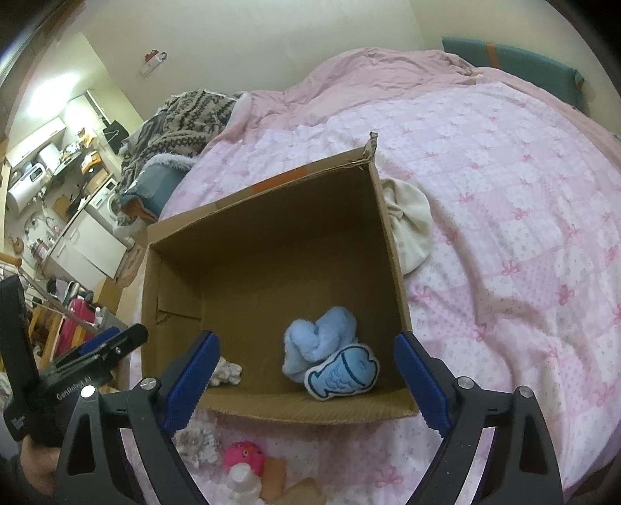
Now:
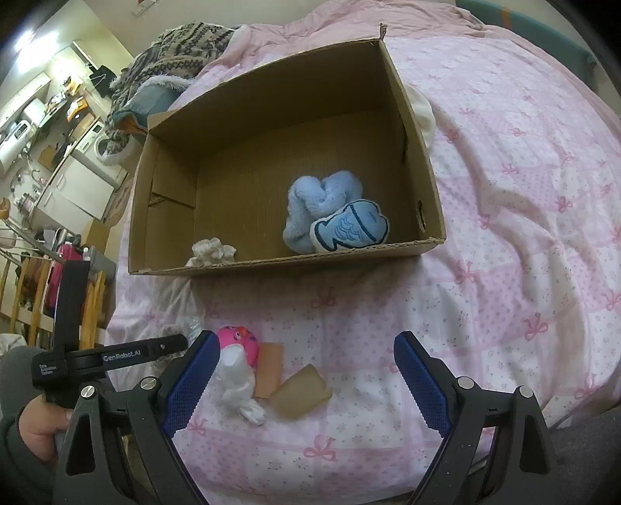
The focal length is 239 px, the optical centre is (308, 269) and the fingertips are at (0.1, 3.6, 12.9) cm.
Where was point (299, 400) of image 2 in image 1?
[299, 502]
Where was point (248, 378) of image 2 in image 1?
[256, 484]
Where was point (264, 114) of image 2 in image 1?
[261, 236]
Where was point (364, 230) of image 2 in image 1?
[353, 379]
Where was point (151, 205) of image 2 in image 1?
[158, 323]
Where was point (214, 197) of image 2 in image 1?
[218, 311]
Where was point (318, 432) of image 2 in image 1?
out of view
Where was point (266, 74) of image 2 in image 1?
[258, 202]
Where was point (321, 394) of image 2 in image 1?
[317, 500]
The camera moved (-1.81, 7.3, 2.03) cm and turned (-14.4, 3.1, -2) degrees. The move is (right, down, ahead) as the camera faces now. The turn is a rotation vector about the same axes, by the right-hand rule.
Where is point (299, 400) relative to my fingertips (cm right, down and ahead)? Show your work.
Same point in image 1: (299, 502)
Lens distortion: too large to triangulate
Estimated depth ~ 17.0 cm
Right of the camera ~ -0.7 cm
Down from the camera ~ 10.4 cm
From the fingertips = (right, down, depth) - fingertips = (-0.7, 10.4, 17.0) - (0.1, 3.6, 12.9) = (-0.8, 6.8, 4.1) cm
Is that point where the fingertips would close? no
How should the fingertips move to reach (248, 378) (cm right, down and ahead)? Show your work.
Same point in image 1: (256, 484)
Lens distortion: too large to triangulate
Estimated depth ~ 18.3 cm
Right of the camera ~ -5.0 cm
Down from the camera ~ 9.2 cm
From the fingertips = (right, down, depth) - fingertips = (-5.0, 9.2, 18.3) - (0.1, 3.6, 12.9) = (-5.1, 5.6, 5.4) cm
Is that point where the fingertips would close? no
